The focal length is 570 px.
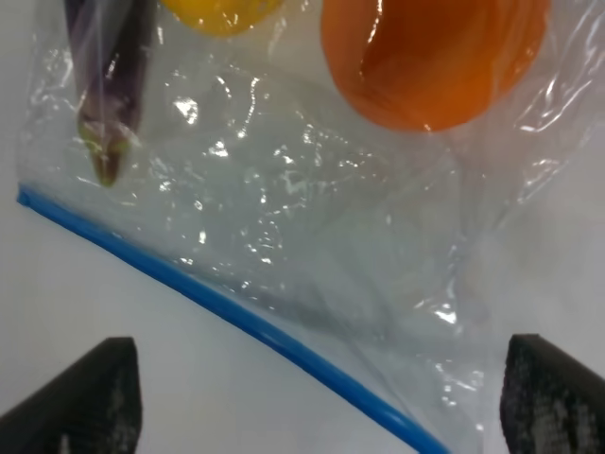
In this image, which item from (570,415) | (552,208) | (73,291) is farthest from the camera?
(73,291)

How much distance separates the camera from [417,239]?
0.234 m

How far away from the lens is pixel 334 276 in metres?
0.249

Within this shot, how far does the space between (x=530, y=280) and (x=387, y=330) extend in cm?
6.0

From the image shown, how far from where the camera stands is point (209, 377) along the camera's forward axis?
10.65 inches

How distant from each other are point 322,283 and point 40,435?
0.578 feet

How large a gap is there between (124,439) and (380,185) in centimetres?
15.9

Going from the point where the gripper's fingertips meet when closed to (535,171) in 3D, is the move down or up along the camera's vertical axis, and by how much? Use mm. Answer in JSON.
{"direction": "up", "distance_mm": 53}

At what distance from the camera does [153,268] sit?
0.959 feet

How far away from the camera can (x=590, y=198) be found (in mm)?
204

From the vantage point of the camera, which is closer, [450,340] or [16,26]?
[450,340]

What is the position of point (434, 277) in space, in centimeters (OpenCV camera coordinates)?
(5.4, 1.9, 23.0)

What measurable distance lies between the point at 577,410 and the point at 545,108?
0.491 feet

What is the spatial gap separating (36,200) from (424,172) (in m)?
0.228

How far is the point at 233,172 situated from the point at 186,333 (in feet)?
0.268

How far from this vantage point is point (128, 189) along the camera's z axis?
303mm

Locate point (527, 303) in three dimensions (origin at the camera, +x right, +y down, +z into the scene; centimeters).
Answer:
(8.4, 2.7, 21.2)

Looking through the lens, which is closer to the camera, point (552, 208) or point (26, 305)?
point (552, 208)

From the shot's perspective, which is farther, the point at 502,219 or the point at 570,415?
the point at 502,219

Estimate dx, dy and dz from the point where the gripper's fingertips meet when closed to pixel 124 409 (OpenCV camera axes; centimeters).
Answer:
(-3.8, 0.3, -1.0)

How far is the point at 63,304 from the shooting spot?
1.043 feet

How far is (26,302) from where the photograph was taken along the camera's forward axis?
1.084 feet

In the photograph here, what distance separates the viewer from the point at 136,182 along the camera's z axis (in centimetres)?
30.0

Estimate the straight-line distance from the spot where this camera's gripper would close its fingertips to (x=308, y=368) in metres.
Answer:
0.135

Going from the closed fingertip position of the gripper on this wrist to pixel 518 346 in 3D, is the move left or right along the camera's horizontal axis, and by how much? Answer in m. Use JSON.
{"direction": "right", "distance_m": 0.037}

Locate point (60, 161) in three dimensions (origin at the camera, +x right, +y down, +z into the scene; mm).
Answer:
(-136, -39, 327)

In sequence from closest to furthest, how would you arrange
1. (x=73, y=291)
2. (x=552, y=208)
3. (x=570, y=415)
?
(x=570, y=415)
(x=552, y=208)
(x=73, y=291)
